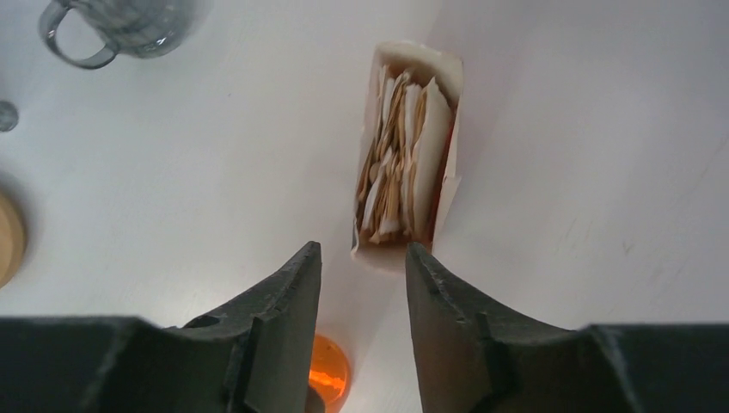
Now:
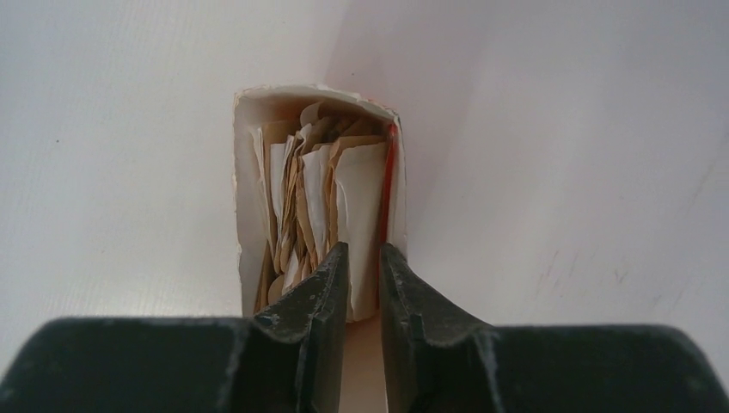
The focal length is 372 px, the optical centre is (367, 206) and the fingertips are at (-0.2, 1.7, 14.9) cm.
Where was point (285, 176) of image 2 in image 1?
[393, 98]
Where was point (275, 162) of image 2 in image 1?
[388, 89]
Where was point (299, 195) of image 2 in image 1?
[401, 108]
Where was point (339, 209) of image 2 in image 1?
[422, 128]
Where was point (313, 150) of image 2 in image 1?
[412, 84]
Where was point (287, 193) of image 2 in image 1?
[392, 107]
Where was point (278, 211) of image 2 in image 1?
[384, 117]
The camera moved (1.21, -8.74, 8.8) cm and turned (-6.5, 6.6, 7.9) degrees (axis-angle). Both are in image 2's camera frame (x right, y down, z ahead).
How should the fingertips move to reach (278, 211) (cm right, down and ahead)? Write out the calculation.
Match in image 1: (384, 117)
Lens distortion: small
With the camera's turn undone = (384, 117) rotated by (6.5, -6.6, -7.9) degrees = (325, 72)
Shift in y = 72 - 211 = -139 px
Pixels from centre = 72 - 206 = -134 px
Depth = (focal length * move down - pixels from centre * move ahead) / shift = (372 * (-8.74) - (-134) * 8.8) / (-139) = (-3251.28 - (-1179.2)) / (-139) = -2072.08 / (-139) = 14.9 cm
Right of the camera = (x - centre x) * depth / focal length = (278 - 367) * 14.9 / 372 = -3.6 cm
Down from the camera = (y - centre y) * depth / focal length = (211 - 206) * 14.9 / 372 = 0.2 cm
From the fingertips = (right, down, depth) - fingertips = (-3.6, 0.2, 14.9) - (-0.2, 1.7, 14.9) = (-3.4, -1.5, 0.0) cm
If I closed now, would that point be between the fingertips? maybe
